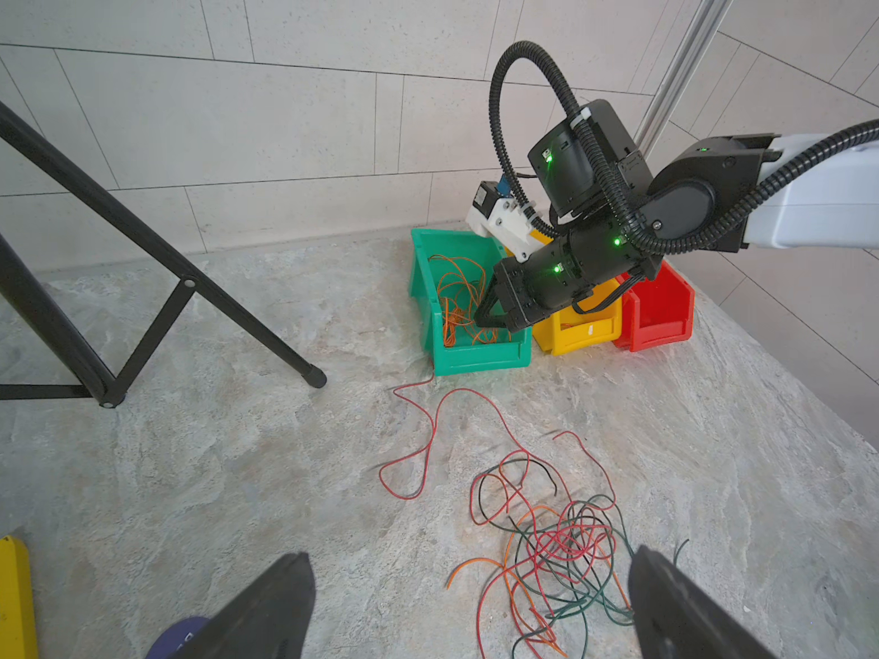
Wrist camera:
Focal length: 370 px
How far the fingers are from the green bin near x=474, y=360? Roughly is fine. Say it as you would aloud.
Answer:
thirty-four centimetres
